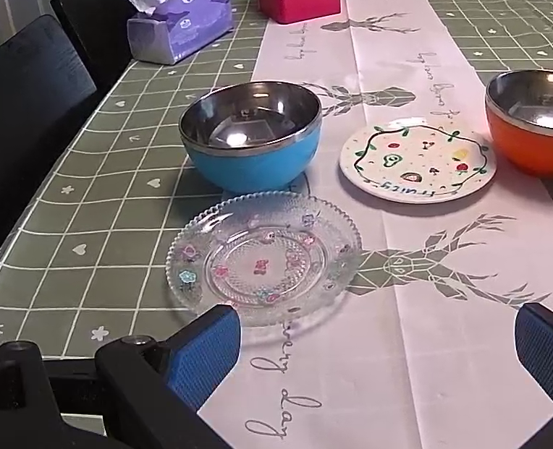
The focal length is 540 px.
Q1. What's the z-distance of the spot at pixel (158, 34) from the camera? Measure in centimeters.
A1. 76.6

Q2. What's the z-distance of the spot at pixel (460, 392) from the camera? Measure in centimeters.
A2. 30.7

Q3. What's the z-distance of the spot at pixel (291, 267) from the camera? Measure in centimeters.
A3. 41.8

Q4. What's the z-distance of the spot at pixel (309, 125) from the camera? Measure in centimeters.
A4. 44.6

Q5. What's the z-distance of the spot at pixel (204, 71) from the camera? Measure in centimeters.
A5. 74.2

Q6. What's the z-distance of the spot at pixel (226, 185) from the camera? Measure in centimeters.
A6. 47.8

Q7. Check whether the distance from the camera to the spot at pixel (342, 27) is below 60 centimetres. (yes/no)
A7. No.

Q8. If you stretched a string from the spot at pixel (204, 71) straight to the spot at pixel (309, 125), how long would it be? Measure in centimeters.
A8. 35.1

